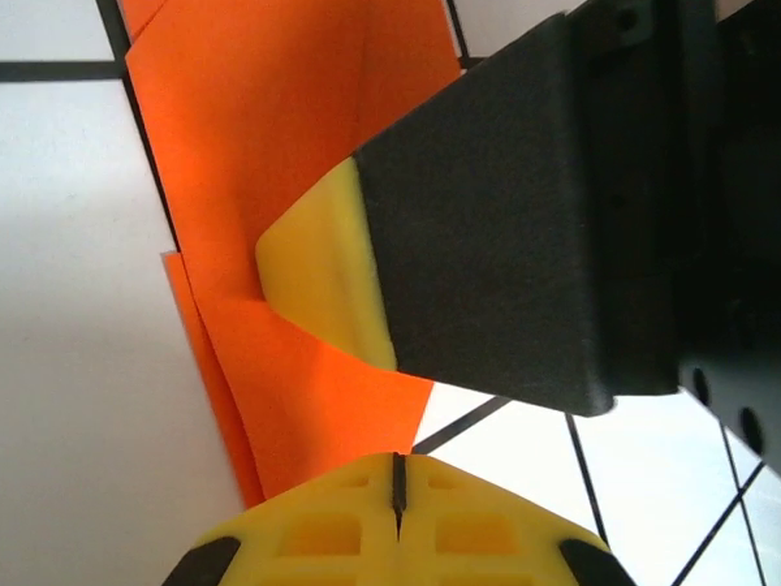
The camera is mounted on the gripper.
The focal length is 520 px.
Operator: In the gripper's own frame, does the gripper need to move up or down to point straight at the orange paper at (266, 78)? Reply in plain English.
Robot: Move the gripper up.
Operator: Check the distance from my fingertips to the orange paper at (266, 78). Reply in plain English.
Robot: Roughly 9.2 cm.
